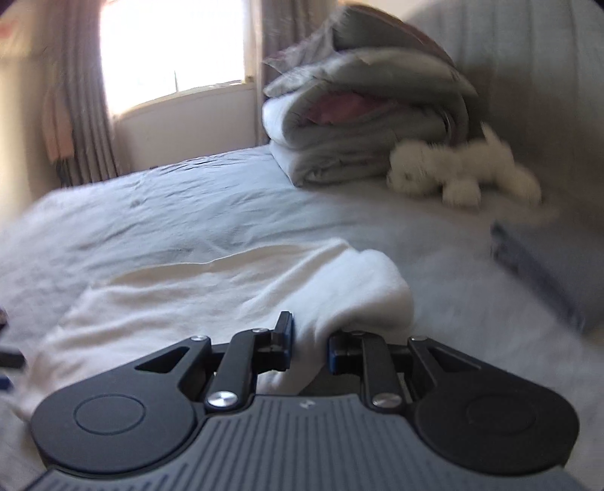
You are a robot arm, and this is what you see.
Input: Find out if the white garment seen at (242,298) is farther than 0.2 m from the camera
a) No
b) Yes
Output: b) Yes
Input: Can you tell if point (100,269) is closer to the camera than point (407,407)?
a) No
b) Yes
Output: a) No
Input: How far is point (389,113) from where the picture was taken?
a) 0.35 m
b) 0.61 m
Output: b) 0.61 m
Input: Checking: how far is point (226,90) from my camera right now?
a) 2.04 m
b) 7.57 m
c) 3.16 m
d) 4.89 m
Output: a) 2.04 m
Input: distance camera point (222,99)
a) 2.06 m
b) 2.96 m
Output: a) 2.06 m
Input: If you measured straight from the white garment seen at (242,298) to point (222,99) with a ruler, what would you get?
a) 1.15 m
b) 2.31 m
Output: b) 2.31 m
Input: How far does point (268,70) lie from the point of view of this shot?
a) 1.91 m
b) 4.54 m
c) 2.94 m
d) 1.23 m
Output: a) 1.91 m
